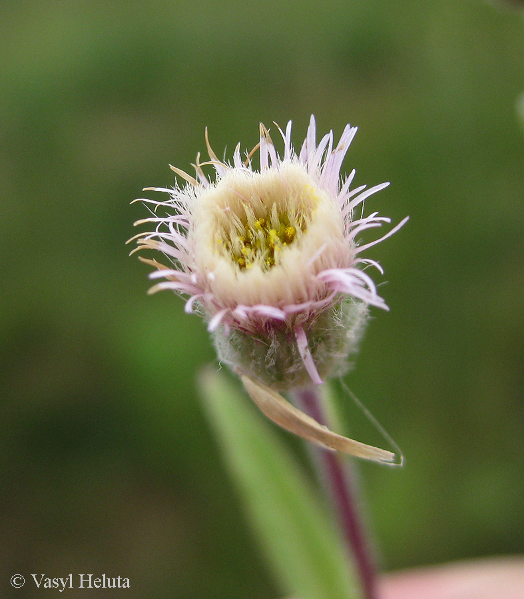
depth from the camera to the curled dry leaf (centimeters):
4.4
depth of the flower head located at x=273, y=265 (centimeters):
4.4
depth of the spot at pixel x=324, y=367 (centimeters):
4.9
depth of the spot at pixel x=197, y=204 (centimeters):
4.6
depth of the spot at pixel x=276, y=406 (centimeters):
4.4
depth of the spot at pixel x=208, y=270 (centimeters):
4.4
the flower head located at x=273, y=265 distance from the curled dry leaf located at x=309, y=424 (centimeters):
0.8
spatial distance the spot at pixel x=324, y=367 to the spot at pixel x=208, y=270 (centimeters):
1.0
